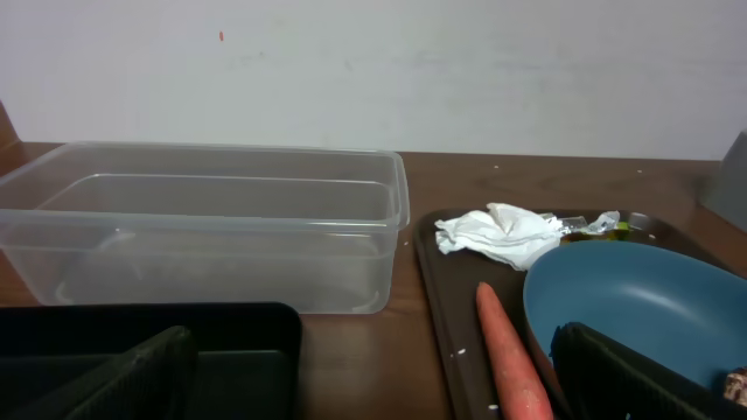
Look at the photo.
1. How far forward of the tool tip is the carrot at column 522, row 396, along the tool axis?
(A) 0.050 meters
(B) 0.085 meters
(B) 0.085 meters
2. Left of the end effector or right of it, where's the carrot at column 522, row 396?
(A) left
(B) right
(B) right
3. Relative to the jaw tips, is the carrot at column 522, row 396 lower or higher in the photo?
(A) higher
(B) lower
(B) lower
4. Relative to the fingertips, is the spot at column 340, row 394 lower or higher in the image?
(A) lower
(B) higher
(A) lower
